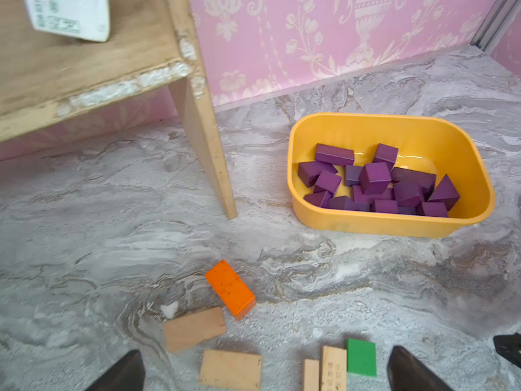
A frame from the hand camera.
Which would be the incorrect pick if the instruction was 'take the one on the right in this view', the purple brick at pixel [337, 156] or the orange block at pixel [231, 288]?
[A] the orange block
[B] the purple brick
[A]
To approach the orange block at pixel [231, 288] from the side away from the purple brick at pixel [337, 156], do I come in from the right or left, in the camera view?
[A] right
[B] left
[B]
